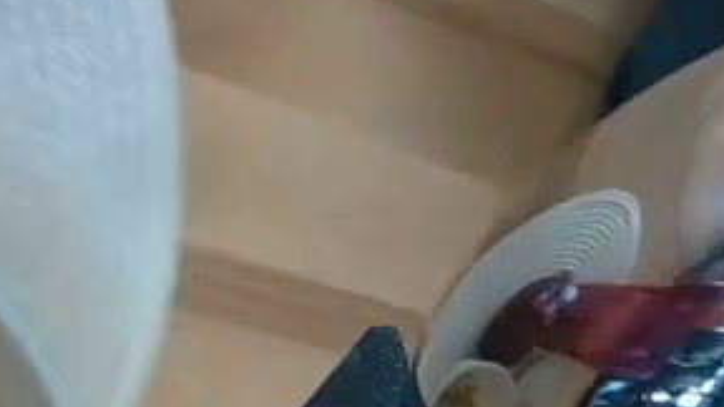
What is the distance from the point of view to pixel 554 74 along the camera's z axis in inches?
9.81

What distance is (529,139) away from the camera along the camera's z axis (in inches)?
9.89

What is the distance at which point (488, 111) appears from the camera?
0.803 feet

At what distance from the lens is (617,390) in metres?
0.07

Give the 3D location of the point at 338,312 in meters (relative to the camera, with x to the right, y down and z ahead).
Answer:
(-0.007, 0.033, 0.241)

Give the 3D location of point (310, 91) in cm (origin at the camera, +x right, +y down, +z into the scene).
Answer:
(-1.4, -3.0, 22.5)

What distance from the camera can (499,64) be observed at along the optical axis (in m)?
0.24

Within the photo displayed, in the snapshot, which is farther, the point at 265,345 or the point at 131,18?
the point at 265,345

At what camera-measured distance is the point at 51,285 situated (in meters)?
0.21

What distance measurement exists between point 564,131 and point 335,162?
2.94 inches

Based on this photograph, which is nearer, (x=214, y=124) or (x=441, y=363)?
(x=441, y=363)

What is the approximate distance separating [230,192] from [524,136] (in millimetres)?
91

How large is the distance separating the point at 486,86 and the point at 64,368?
0.14 meters

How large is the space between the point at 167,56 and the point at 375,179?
6.8 cm

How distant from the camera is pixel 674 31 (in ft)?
0.78

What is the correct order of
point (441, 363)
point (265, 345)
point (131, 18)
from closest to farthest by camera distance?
point (441, 363), point (131, 18), point (265, 345)

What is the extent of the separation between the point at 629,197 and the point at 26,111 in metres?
0.16

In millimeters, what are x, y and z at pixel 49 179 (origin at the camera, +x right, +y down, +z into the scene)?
(-79, -6, 203)

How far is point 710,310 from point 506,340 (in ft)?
0.06

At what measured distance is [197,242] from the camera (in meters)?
0.22

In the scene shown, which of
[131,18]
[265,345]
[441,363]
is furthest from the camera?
[265,345]

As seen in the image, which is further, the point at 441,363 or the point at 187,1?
the point at 187,1

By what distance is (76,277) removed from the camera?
0.689 ft
